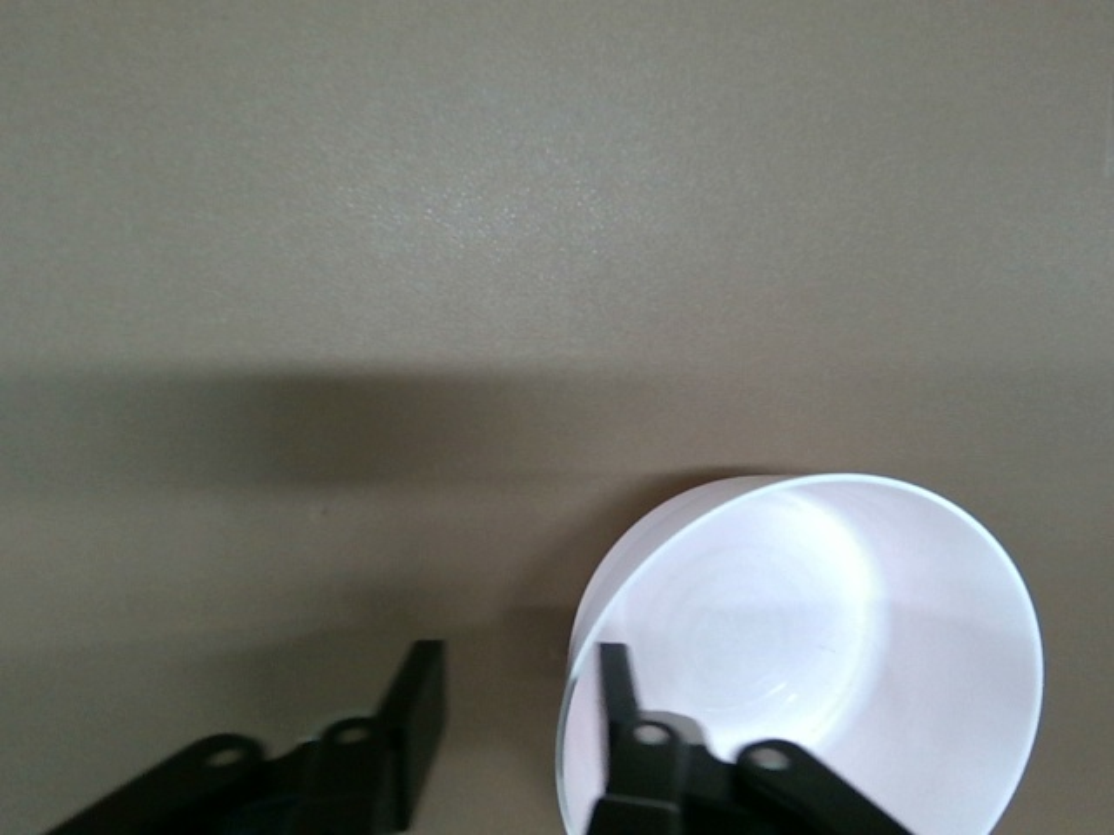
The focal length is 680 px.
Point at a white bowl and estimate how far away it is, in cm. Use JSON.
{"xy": [841, 616], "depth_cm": 19.6}
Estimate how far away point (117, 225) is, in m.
0.15
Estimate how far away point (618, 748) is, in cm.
11.4
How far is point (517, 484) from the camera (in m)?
0.18
